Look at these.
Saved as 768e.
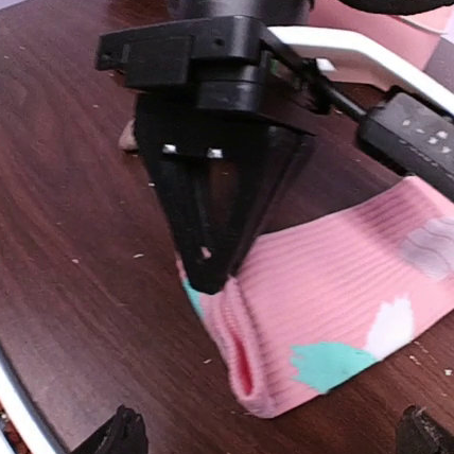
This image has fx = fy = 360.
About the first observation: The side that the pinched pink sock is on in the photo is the right.
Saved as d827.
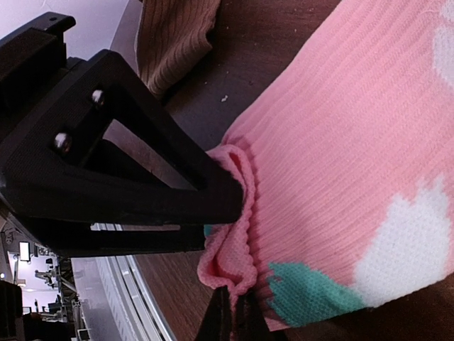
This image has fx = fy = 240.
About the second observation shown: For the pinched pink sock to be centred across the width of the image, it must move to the left.
